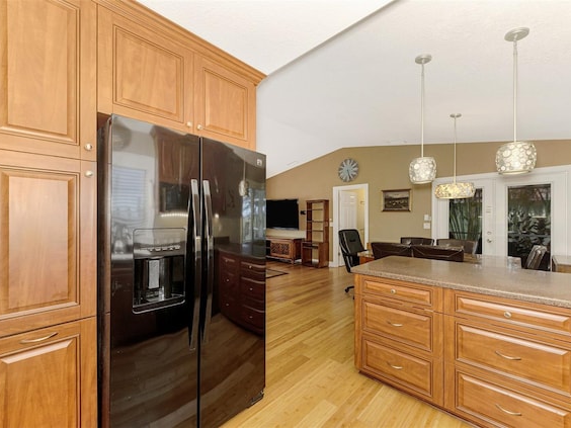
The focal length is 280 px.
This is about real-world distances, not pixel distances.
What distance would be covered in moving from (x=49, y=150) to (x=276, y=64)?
1447mm

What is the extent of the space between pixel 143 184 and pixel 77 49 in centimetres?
64

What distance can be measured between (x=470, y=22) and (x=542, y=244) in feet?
13.6

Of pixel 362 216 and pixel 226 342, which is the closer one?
pixel 226 342

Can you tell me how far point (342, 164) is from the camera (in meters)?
6.68

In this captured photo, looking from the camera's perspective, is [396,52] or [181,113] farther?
[396,52]

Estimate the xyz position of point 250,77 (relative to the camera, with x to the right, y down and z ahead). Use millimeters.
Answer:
(-246, -975, 2035)

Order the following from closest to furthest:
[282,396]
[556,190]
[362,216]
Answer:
[282,396] → [556,190] → [362,216]

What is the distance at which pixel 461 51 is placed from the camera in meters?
1.96

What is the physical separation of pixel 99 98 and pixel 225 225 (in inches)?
32.8

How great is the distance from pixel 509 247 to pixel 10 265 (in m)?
5.79

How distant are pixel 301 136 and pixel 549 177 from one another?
385 cm

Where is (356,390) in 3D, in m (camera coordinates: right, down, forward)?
(0.53, 1.29, 2.07)

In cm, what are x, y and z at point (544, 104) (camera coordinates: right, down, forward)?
(256, -108, 274)

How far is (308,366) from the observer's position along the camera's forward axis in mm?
2406

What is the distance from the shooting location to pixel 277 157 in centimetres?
567

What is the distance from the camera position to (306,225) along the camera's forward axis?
7.33 metres

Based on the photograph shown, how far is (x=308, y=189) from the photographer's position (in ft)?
24.2

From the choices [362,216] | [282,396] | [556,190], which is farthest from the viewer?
[362,216]

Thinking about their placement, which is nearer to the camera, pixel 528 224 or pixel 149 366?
pixel 149 366

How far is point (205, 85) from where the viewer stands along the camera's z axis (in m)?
1.75

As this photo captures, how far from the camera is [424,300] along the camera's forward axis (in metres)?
1.87

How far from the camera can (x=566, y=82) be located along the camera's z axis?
2.26 m
